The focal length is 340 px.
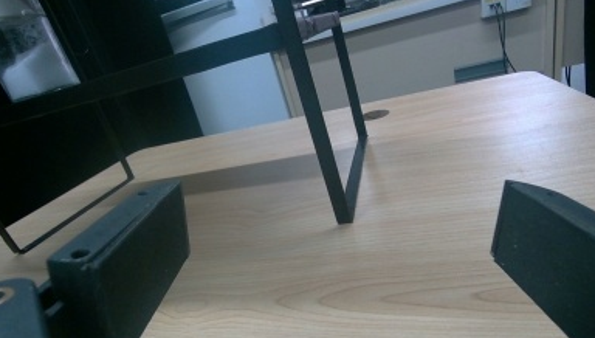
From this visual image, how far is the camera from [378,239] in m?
0.235

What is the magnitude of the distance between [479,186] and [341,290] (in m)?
0.142

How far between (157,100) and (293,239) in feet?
5.330

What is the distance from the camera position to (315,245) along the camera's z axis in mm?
249

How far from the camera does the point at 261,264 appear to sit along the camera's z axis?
0.248 meters

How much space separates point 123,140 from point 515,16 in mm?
1842

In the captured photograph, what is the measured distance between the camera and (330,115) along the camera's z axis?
0.608 m

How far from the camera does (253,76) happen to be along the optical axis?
173.8 centimetres

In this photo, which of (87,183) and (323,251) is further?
(87,183)

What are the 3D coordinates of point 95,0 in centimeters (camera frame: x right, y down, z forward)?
(-88.5, -73.8, 150.1)

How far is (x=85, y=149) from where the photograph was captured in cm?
168.1

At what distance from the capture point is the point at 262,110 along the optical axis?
1803 millimetres

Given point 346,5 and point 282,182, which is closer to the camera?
point 282,182

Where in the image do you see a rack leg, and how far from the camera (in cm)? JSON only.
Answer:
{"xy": [319, 132], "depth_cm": 23.1}

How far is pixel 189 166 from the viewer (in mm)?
548

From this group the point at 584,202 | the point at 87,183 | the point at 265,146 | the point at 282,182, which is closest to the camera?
the point at 584,202

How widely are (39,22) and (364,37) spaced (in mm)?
1417

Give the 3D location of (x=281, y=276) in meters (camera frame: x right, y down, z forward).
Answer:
(-0.011, 0.073, 0.228)
